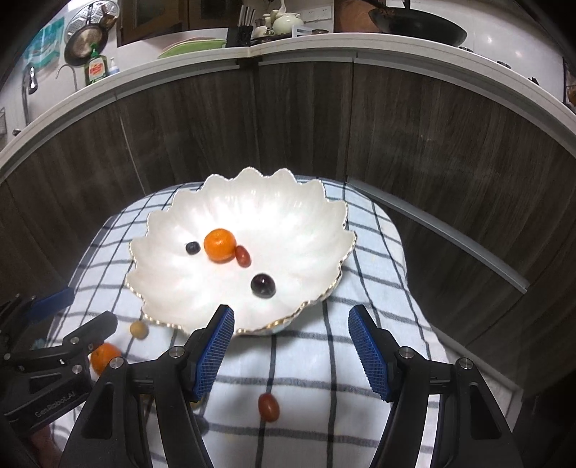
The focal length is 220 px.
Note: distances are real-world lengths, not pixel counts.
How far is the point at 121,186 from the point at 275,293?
0.568m

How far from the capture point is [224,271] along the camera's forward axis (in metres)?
0.285

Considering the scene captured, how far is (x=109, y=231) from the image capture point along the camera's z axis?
360mm

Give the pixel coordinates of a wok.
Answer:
(417,26)

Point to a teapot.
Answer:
(286, 22)

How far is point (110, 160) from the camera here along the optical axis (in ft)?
1.367

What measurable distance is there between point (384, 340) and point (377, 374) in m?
0.016

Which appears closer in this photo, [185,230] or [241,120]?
[185,230]

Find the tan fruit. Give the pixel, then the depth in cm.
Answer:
(138, 329), 20.8 cm

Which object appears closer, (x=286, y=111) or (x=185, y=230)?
(x=185, y=230)

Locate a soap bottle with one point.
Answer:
(97, 66)

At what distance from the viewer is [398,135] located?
403 millimetres

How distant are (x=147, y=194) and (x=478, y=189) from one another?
0.860 metres

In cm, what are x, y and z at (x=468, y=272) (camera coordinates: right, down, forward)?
(44.5, 6.1, 42.3)

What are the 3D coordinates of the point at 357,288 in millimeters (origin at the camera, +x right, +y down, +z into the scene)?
(81, 50, 261)

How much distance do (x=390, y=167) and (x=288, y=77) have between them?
38.4 centimetres

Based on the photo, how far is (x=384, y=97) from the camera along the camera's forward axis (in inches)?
14.49

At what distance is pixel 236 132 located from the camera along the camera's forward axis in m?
0.682

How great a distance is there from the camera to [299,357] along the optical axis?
0.678ft

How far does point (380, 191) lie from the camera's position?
52.3 cm

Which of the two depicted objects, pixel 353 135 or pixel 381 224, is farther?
pixel 353 135
